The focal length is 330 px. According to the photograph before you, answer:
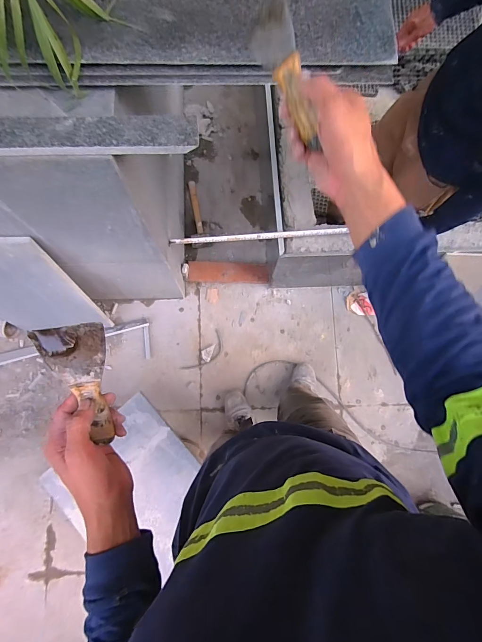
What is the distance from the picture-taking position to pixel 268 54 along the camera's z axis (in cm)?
37.7

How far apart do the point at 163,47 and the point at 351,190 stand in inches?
18.11

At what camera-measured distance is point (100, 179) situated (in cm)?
62.1

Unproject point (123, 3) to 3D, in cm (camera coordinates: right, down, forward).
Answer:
(-20.4, -55.2, 56.4)

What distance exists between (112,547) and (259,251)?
135.4 cm

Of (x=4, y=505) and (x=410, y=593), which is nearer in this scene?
(x=410, y=593)

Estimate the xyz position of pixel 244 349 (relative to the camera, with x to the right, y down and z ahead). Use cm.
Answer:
(1.4, 12.8, 148.6)

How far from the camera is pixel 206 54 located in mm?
551

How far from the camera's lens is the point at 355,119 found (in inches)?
12.84

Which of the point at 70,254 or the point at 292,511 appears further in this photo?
the point at 70,254

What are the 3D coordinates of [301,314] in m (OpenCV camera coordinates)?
(0.282, -0.030, 1.524)

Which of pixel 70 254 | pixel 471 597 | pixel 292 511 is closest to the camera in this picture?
pixel 471 597

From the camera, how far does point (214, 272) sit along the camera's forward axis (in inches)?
58.42

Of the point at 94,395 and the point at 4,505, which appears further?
the point at 4,505

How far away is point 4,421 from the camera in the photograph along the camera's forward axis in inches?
56.24

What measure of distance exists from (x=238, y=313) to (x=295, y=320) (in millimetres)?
268

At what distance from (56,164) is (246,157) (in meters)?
1.28

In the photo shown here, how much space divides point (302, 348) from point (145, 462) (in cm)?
81.3

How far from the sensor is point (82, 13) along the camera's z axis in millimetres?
531

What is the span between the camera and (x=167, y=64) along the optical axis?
55.2cm

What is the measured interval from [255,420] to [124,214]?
99.1 cm

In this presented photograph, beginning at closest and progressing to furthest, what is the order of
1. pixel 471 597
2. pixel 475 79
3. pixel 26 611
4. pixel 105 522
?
pixel 471 597 → pixel 105 522 → pixel 475 79 → pixel 26 611

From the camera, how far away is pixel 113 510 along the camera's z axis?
0.35 m
